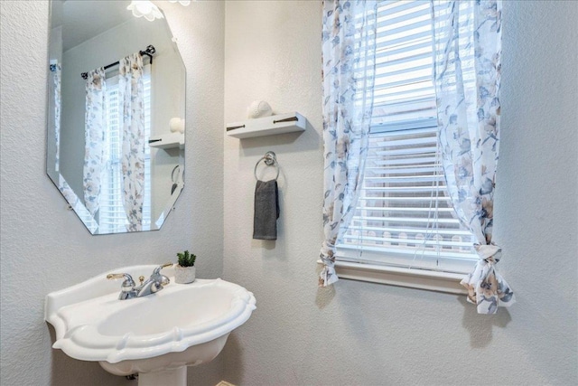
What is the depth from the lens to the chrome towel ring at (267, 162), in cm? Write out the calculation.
Edge pixels: (274, 152), (274, 180)
Actual size across the view ~ 15.6 cm
Size in pixels = 180 - 152 = 28 px
Focal length ~ 270 px
Distance from the camera = focal length * actual size / size in pixels = 270 * 15.6 / 28 = 150.4 cm
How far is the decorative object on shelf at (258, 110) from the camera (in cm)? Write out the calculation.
Edge pixels: (246, 112), (273, 112)
Actual size across the view ~ 14.5 cm
Size in pixels = 273 - 246 = 27 px
Distance from the camera = focal length * actual size / size in pixels = 270 * 14.5 / 27 = 145.0 cm
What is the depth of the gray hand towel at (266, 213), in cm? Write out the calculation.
Edge pixels: (267, 180), (265, 240)
Actual size across the view ~ 32.6 cm
Size in pixels = sqrt((267 - 265)**2 + (240 - 180)**2) = 60 px
Distance from the camera = focal length * actual size / size in pixels = 270 * 32.6 / 60 = 146.7 cm
